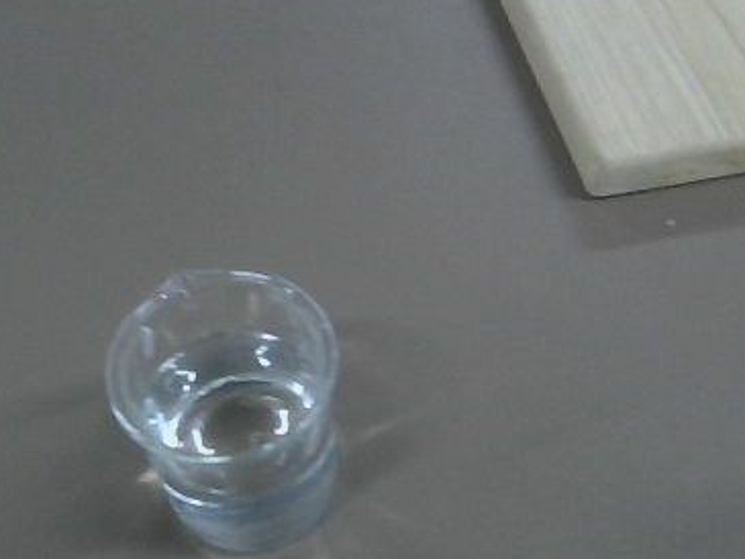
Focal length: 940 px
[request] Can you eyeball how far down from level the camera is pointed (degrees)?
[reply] Roughly 54 deg
